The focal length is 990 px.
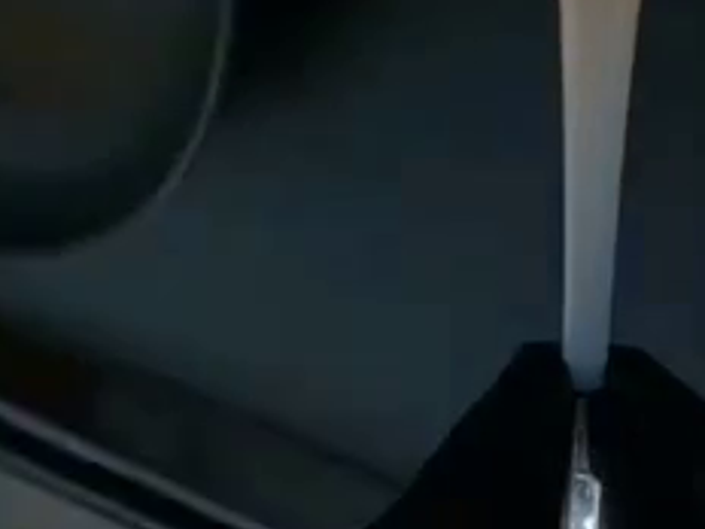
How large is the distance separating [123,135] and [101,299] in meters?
0.074

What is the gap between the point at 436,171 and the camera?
0.209 m

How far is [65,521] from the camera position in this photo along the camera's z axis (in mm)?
406

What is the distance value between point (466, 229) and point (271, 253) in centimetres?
6.0

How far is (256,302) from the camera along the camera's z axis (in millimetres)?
271

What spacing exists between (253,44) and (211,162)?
0.133 ft

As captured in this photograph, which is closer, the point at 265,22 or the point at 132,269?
the point at 265,22

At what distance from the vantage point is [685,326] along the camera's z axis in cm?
19.7

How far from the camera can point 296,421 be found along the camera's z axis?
0.295 metres

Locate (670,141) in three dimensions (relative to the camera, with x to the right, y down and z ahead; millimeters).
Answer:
(58, -23, 174)

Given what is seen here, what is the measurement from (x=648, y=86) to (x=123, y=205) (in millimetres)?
131

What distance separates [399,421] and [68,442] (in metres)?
0.161

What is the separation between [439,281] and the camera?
0.748ft

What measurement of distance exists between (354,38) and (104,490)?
235 millimetres

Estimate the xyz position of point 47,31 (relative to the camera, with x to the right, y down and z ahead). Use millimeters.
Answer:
(-72, -56, 247)

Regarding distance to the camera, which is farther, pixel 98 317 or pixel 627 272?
pixel 98 317

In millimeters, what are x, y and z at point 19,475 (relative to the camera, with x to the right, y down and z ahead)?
(-124, 80, 401)

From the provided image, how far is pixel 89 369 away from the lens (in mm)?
341

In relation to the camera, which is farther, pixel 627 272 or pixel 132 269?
pixel 132 269

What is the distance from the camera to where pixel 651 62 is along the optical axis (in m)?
0.167

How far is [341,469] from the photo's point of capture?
11.73 inches
